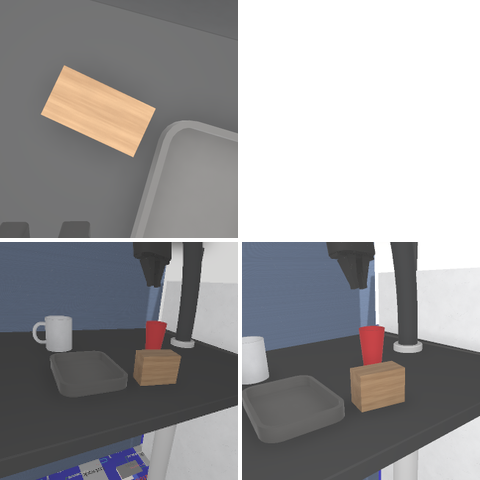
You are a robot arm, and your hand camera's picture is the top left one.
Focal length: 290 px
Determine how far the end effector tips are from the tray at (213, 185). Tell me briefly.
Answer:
That's about 249 mm.
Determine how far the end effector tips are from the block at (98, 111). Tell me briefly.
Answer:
That's about 148 mm.
